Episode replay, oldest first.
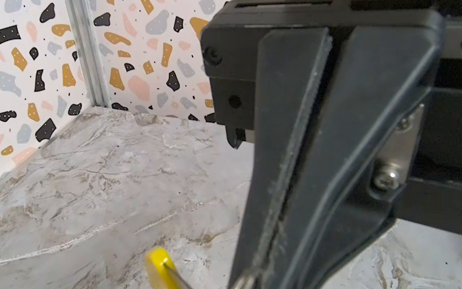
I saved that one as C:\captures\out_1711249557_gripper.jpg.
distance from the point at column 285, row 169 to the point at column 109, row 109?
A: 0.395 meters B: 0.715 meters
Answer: B
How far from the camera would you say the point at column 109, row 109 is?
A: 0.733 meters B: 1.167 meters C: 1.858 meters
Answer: A
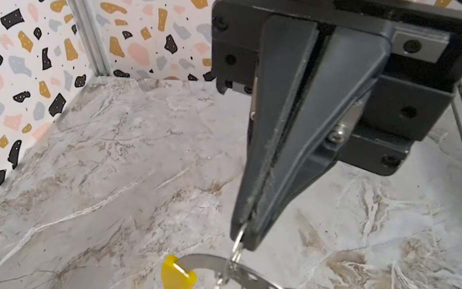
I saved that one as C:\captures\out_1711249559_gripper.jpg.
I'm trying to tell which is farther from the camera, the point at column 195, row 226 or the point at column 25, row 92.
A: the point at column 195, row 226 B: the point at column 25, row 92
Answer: B
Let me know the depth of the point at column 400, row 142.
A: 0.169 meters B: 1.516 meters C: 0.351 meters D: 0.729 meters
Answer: A
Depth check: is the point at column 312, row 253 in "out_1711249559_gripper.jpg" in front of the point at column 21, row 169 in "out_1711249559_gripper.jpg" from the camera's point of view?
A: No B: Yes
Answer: B
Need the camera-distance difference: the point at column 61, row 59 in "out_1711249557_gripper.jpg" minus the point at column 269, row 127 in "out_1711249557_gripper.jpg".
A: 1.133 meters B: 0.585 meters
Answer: B
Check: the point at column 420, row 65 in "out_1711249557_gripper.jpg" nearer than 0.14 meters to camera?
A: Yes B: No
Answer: A
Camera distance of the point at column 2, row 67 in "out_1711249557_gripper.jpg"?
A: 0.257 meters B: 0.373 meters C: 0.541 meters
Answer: C
